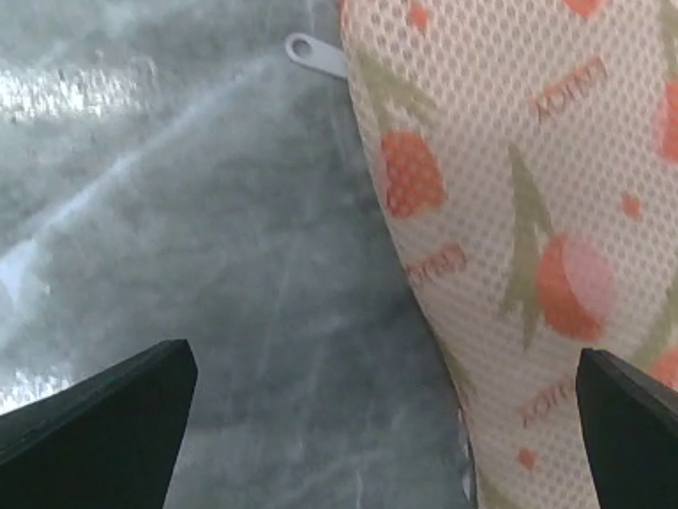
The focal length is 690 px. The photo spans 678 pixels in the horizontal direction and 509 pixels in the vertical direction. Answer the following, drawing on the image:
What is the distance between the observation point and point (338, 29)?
18.1 centimetres

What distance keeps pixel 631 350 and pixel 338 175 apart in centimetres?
9.1

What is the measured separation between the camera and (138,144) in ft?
0.575

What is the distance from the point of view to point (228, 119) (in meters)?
0.179

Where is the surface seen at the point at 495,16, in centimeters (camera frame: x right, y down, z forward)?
(3.6, -5.5, 15.8)

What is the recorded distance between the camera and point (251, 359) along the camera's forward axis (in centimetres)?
18.7

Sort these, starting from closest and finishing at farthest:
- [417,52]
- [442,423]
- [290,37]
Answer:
1. [417,52]
2. [290,37]
3. [442,423]

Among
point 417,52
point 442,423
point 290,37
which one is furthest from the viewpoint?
point 442,423

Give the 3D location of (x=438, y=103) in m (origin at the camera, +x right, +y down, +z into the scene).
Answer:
(0.023, -0.035, 0.160)

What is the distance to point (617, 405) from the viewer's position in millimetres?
118

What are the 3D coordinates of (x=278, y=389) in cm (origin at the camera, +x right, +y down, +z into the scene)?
(-1.6, 3.7, 19.0)

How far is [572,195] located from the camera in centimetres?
16.9

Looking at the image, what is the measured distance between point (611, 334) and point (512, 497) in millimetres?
53

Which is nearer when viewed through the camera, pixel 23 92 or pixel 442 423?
pixel 23 92

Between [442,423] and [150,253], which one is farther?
[442,423]

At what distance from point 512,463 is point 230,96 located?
4.81 inches

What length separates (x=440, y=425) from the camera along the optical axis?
0.659ft

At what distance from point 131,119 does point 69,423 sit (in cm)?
9.3

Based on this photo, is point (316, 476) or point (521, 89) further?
point (316, 476)

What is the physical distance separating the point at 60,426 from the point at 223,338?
0.283 ft

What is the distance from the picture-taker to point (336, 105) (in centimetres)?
18.3

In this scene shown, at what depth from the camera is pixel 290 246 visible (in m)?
0.186

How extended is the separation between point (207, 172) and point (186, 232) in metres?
0.016
